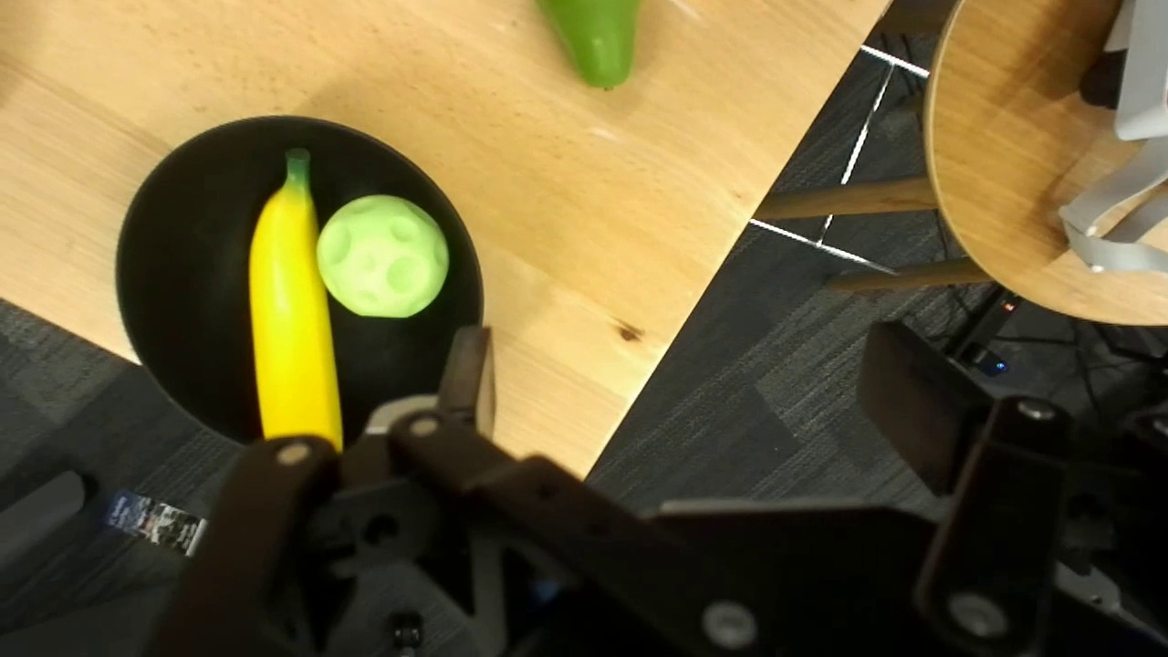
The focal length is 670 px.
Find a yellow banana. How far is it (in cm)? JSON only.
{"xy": [286, 286], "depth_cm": 34.7}
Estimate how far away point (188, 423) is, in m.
1.27
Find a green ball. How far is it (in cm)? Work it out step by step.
Position in the image: (383, 256)
Edges: (317, 256), (448, 256)
Size in the image = 448 - 317 = 131 px
Physical size: about 6.4 cm
Depth = focal length * physical size / size in the image = 670 * 6.4 / 131 = 32.7 cm
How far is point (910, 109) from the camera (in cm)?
130.8
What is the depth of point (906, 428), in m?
0.14
